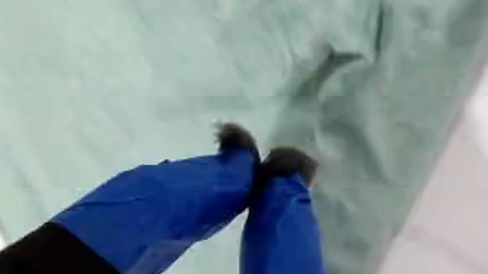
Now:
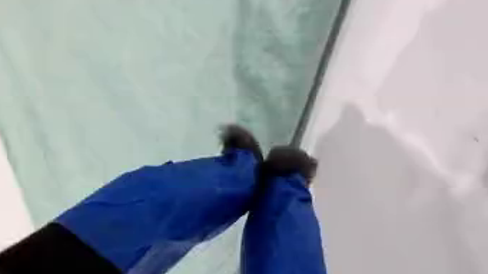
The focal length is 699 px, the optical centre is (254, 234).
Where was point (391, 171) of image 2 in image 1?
out of view
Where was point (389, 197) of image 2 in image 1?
out of view
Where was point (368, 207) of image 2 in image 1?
out of view
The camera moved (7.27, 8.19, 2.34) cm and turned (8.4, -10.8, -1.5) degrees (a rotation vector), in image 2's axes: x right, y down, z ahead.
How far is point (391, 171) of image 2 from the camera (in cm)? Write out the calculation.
In image 1: out of view, so can't triangulate
Depth ≈ 22.4 cm
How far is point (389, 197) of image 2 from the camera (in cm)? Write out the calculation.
In image 1: out of view, so can't triangulate
Depth ≈ 22.4 cm
